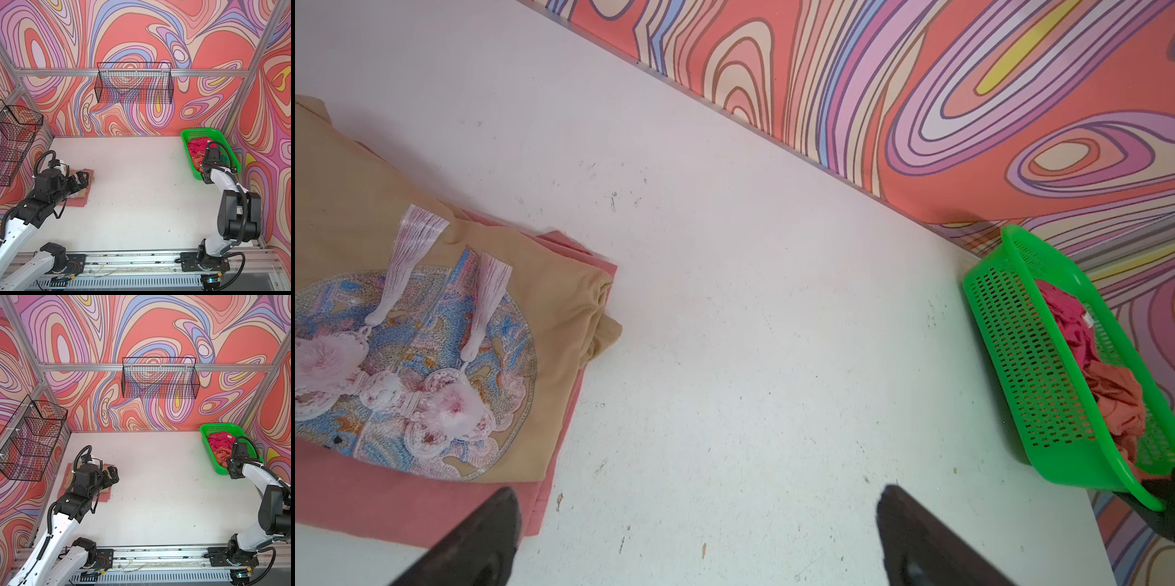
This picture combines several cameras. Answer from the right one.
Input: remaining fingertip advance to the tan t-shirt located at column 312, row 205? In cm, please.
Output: 15.6
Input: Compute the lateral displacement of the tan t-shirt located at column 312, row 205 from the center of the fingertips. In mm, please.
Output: left by 222
